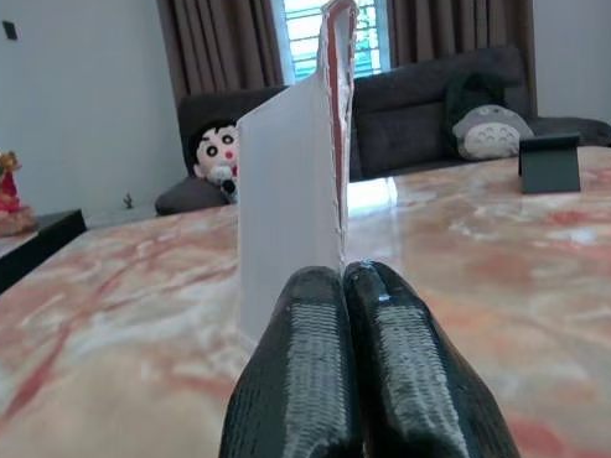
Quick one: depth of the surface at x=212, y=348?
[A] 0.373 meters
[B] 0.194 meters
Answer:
A
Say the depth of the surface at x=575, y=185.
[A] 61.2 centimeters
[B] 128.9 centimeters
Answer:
A
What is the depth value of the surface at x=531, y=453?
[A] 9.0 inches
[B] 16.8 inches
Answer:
A
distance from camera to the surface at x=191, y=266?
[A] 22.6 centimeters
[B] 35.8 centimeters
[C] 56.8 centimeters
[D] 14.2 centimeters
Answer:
C
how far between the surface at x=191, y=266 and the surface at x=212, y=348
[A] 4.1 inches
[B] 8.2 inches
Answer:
B
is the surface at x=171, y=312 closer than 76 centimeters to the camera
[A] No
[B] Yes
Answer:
B
